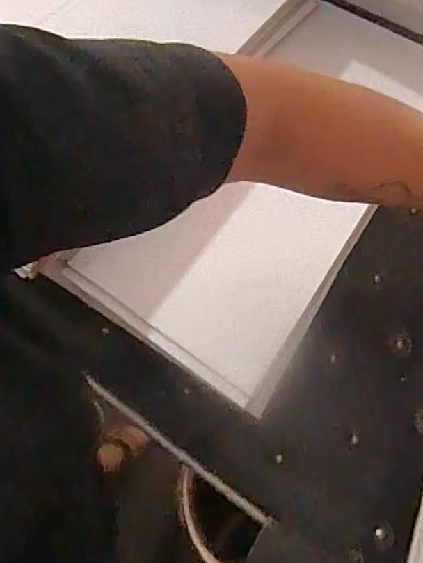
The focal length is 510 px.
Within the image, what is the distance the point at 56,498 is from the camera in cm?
46.0

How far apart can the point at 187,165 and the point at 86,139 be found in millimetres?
54

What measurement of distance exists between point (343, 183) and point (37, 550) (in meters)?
0.358

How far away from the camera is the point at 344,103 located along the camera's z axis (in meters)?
0.268

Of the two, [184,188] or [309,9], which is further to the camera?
[309,9]

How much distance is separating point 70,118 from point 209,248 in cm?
26.4

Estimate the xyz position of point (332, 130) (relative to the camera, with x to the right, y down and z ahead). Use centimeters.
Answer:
(7.0, -8.8, 27.7)

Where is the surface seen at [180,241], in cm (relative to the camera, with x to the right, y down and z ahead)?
(-2.8, -4.3, 48.9)

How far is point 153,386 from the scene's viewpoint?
510 mm

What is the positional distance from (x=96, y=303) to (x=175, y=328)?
7.4 centimetres

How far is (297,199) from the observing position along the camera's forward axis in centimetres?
47.9

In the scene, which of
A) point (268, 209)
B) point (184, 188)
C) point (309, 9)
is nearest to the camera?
point (184, 188)

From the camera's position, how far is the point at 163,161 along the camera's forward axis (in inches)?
10.57

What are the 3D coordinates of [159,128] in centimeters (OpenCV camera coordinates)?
(-2.6, -7.8, 24.8)

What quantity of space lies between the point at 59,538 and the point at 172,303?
191 millimetres

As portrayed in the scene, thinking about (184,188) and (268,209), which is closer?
(184,188)

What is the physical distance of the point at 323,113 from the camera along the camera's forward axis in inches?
10.64

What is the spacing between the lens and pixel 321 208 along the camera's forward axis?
18.70 inches

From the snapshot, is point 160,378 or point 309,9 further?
point 309,9

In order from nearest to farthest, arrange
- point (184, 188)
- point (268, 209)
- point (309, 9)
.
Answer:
point (184, 188) → point (268, 209) → point (309, 9)

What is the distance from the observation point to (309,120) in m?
0.273

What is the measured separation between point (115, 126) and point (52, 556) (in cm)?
34.7

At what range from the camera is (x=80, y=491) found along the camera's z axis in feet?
1.512
